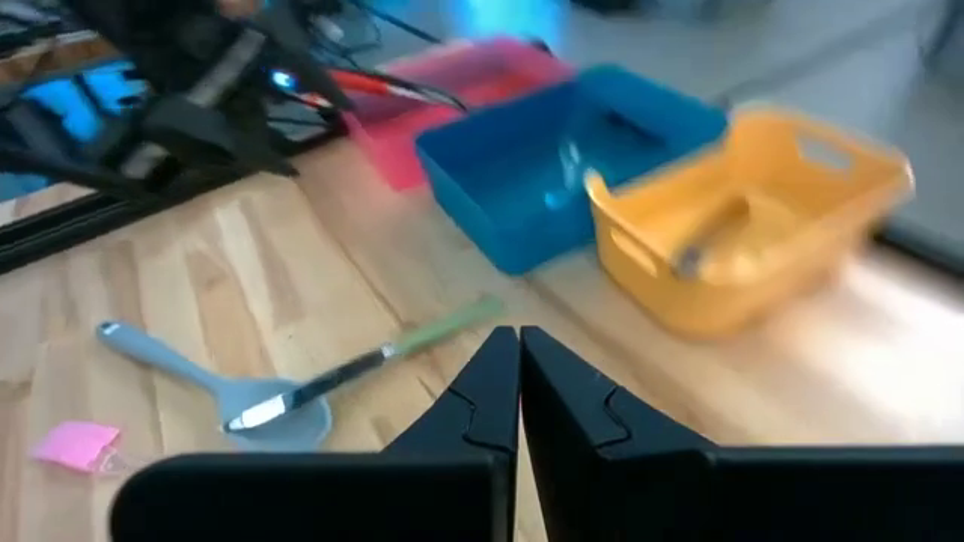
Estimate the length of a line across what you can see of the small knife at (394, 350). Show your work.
Real size ≈ 21.5 cm
Opposite edges: (224, 431), (499, 301)
Size in the image = √((499 − 224)² + (431 − 301)²) = 304 px
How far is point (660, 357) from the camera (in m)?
0.347
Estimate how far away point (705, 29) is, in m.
2.827
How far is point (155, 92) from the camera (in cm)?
28.3
